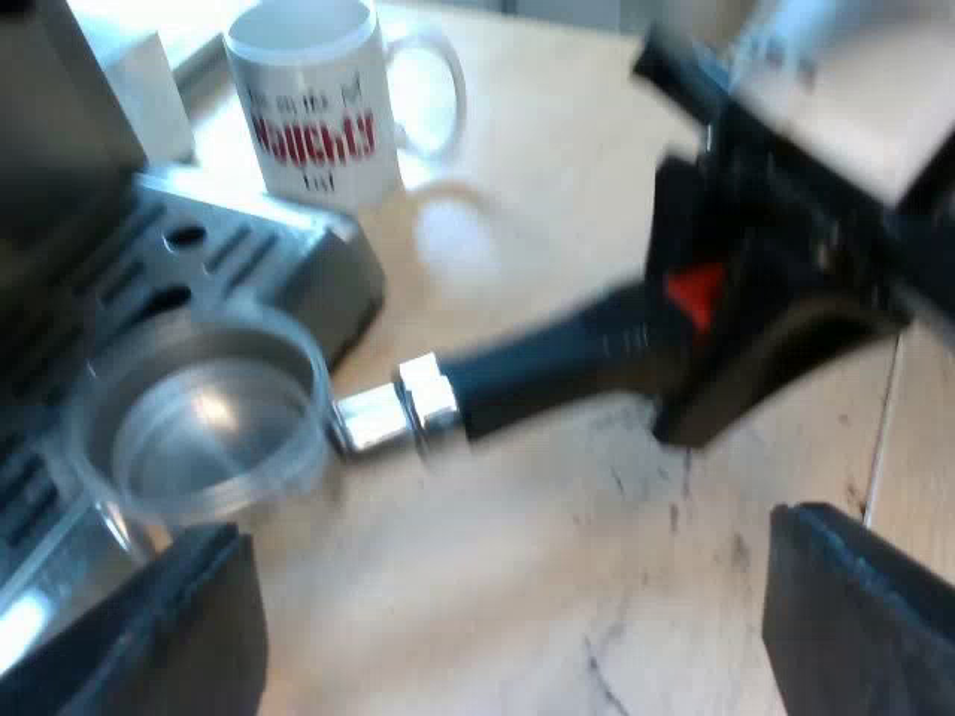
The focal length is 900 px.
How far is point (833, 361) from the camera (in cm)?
25.8
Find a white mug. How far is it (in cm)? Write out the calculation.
Pixel: (309, 60)
Edges: (248, 124), (458, 60)
Span in pixels = √((458 - 248)² + (124 - 60)²) = 220 px
Real span ≈ 11.9 cm
Distance = focal length × real span / span in pixels = 900 × 11.9 / 220 = 48.7 cm
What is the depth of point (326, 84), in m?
0.461
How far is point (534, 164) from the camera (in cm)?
54.6
